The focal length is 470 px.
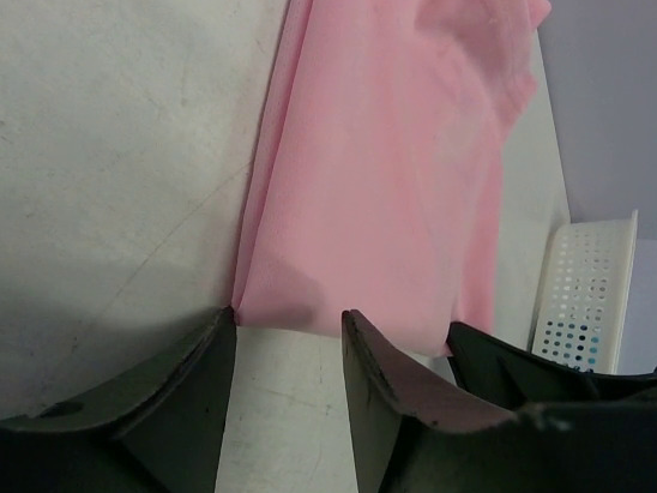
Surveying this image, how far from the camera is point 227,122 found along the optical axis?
143 mm

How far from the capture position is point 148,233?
0.12 meters

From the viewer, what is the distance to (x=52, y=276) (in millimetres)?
103

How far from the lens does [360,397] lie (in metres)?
0.10

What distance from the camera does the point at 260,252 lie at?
0.15m

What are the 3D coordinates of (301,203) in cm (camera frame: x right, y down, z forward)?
(-0.9, -1.5, 16.2)

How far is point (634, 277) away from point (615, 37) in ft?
1.42

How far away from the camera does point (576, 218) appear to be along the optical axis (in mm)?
752

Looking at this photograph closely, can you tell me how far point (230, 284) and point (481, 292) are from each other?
0.21m

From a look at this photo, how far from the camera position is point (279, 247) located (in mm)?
155

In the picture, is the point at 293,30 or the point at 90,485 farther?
the point at 293,30

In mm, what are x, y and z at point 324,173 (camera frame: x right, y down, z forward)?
(-2, -26, 171)

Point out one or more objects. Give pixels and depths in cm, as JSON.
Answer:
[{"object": "pink hem", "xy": [283, 308], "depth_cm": 15.9}]

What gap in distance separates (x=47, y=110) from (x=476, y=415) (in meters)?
0.10

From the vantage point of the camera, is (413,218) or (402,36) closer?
(402,36)

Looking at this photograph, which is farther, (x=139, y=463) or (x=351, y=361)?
(x=351, y=361)

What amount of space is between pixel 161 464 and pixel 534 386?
0.863ft

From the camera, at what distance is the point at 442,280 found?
27.0 cm
